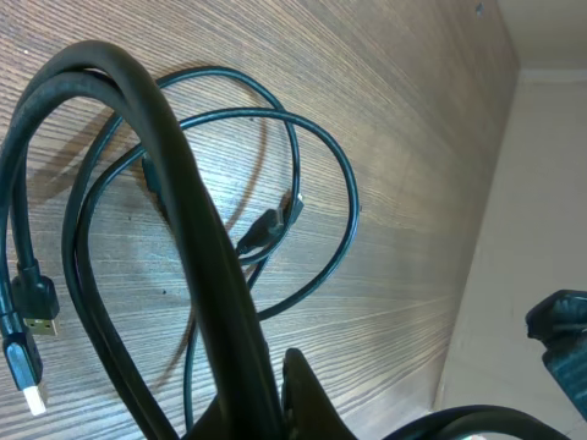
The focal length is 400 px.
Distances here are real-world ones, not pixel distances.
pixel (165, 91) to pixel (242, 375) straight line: 21 cm.
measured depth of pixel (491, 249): 87 cm.
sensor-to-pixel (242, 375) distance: 5 cm.
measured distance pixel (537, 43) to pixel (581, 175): 27 cm.
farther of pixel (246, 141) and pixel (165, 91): Pixel (246, 141).
